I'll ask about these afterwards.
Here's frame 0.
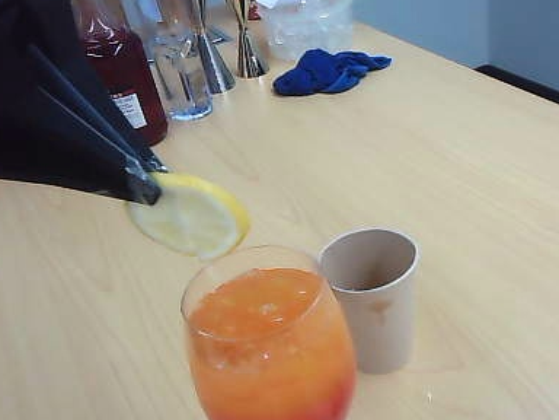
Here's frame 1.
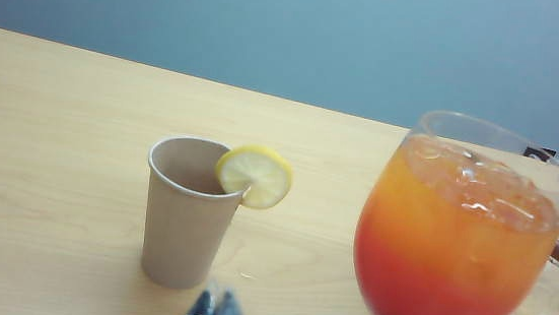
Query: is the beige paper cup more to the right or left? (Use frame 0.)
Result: Right.
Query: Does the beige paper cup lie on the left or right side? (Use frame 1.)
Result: Left.
